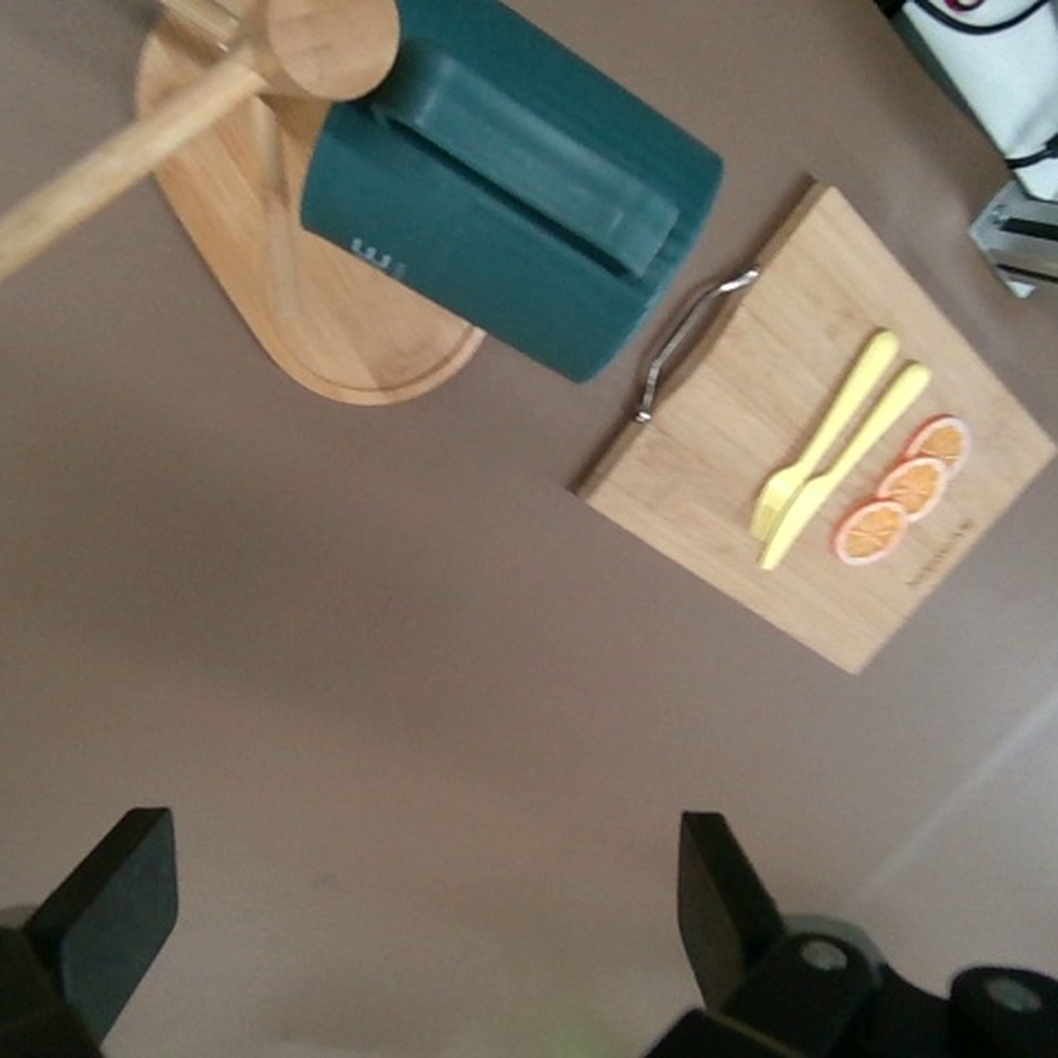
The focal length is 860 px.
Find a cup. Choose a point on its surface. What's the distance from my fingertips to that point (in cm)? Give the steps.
Where the fingertips would meet: at (427, 861), depth ≈ 16.4 cm
Cup: at (508, 188), depth ≈ 19.5 cm
Ahead = object depth - fingertip depth = 19.5 - 16.4 = 3.1 cm
Right of the fingertips ≈ 1.7 cm
Down from the fingertips ≈ -14.2 cm
Straight-line distance = sqrt(ahead^2 + right^2 + down^2) = sqrt(3.1^2 + 1.7^2 + (-14.2)^2) = 14.6 cm
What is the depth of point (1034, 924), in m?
1.079
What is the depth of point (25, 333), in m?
0.423
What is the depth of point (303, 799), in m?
0.614
